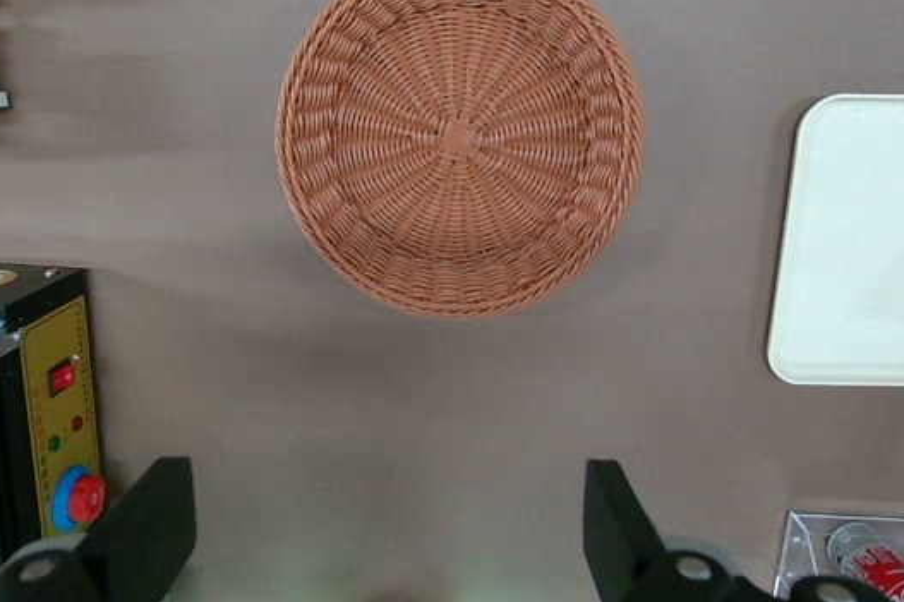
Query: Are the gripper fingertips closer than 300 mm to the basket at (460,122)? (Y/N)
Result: N
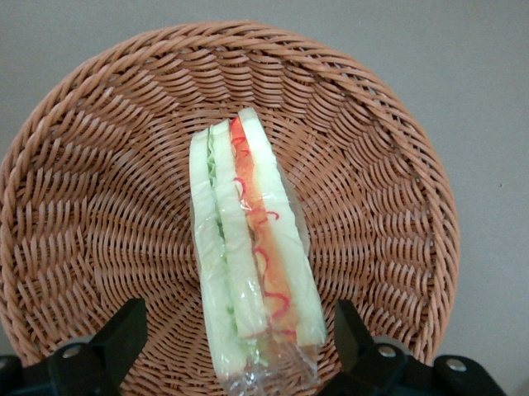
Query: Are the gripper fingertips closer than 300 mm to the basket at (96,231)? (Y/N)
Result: Y
